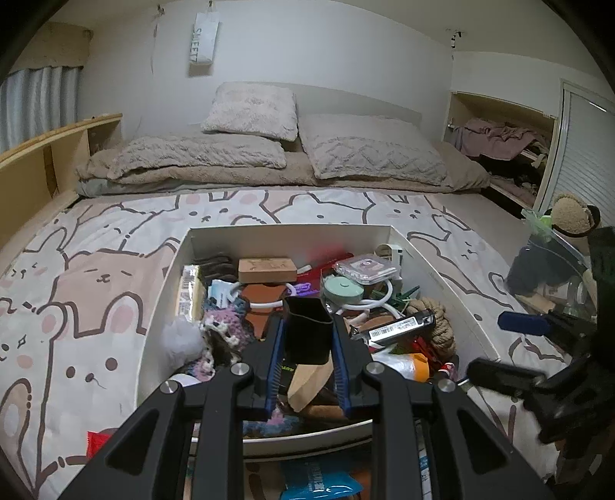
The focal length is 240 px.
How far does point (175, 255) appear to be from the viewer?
23.9 centimetres

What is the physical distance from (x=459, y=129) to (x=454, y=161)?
37.5 cm

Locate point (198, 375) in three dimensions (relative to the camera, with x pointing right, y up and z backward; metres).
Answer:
(-0.087, -0.092, -0.163)

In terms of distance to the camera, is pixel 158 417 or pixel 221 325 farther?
pixel 221 325

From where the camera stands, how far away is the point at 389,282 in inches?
11.41

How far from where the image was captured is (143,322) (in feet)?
0.942

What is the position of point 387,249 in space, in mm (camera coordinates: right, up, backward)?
(124, 22, -341)

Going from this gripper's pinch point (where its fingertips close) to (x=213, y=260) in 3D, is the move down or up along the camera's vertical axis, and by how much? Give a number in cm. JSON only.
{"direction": "up", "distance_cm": 4.0}

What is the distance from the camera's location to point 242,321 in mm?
180

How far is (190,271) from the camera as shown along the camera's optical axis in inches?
9.75

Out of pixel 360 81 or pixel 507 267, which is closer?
pixel 507 267

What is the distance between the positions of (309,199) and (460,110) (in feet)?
4.648

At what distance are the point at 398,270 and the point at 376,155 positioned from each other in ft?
2.317

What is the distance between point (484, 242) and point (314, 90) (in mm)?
1032

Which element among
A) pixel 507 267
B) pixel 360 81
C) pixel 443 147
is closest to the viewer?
pixel 507 267

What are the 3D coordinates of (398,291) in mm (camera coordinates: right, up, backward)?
(137, -41, -327)

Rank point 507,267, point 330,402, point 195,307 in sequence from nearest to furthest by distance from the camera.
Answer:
point 330,402, point 195,307, point 507,267

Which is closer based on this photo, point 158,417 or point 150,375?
point 158,417

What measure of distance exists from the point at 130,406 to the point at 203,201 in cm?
56.2

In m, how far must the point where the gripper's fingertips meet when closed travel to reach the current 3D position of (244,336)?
0.068

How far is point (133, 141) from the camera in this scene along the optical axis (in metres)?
0.617

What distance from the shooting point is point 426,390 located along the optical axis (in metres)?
0.066

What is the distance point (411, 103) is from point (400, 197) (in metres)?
0.833

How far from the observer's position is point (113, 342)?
0.797 feet

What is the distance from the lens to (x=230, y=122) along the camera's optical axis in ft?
2.495

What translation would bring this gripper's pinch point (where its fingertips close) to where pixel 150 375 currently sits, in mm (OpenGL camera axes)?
(-117, -50, -5)

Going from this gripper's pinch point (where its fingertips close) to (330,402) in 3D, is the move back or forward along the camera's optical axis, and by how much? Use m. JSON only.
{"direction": "forward", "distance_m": 0.040}
